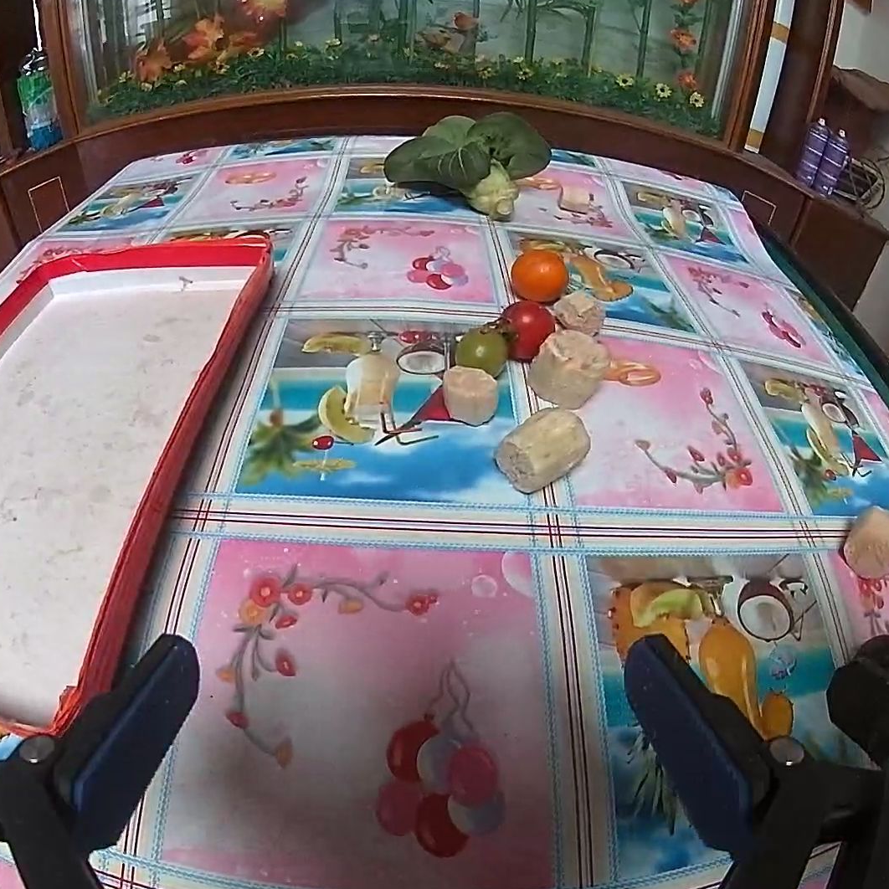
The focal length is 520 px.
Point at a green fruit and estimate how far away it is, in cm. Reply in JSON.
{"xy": [480, 349], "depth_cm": 23.6}
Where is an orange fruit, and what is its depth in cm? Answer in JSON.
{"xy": [541, 269], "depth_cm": 27.9}
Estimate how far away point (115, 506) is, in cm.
19.5
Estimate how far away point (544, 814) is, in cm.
13.3
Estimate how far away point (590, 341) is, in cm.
23.6
